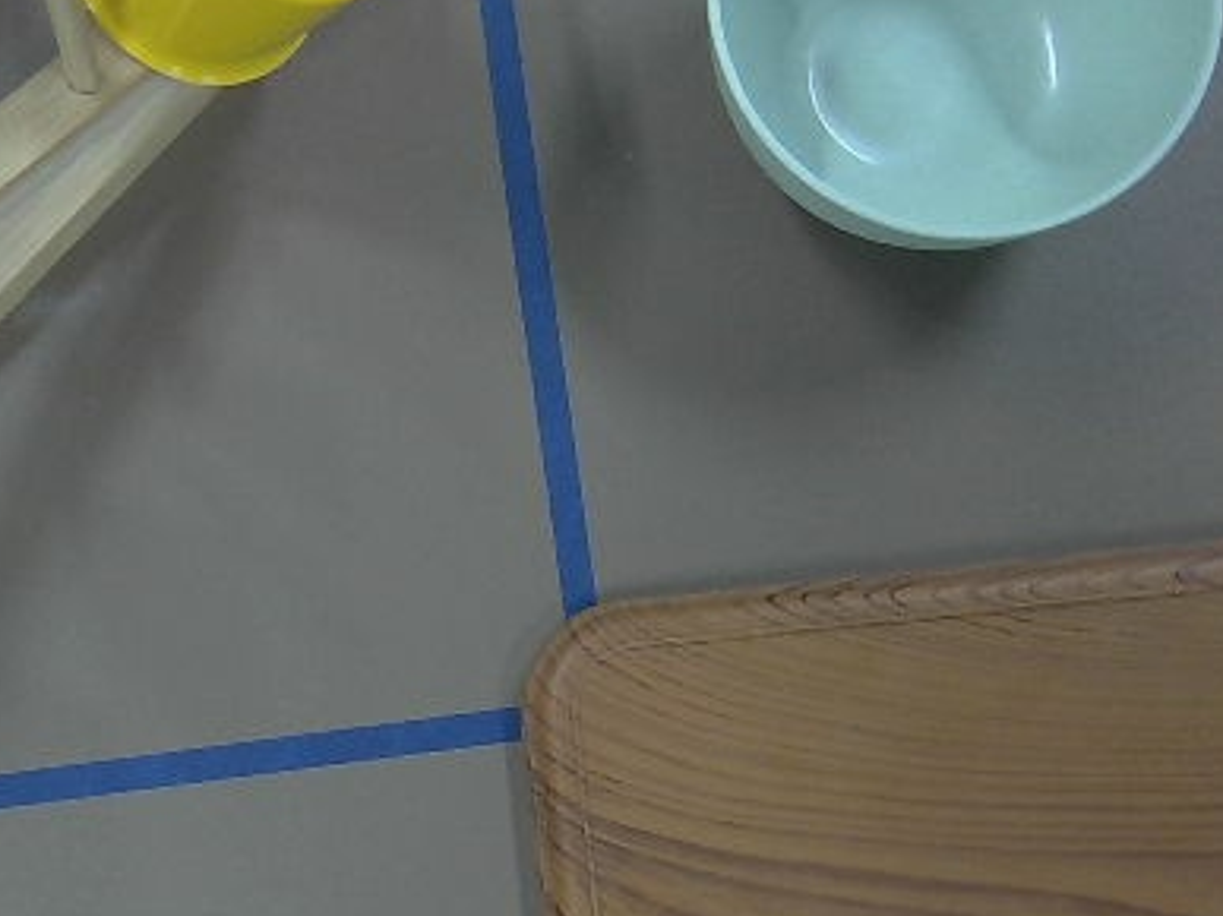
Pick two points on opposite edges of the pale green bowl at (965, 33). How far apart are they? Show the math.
Actual span ≈ 13.1 cm
Opposite edges: (712, 55), (1218, 55)
Apparent span = 1218 − 712 = 506 px
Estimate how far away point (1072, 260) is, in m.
0.436
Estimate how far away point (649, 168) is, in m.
0.442
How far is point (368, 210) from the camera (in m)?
0.444
